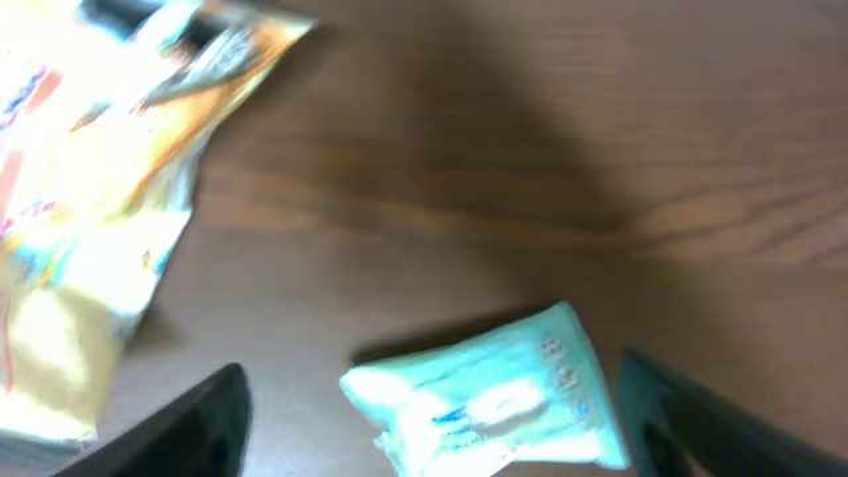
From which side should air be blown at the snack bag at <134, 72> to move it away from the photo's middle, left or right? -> right
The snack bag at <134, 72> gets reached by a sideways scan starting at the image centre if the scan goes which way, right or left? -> left
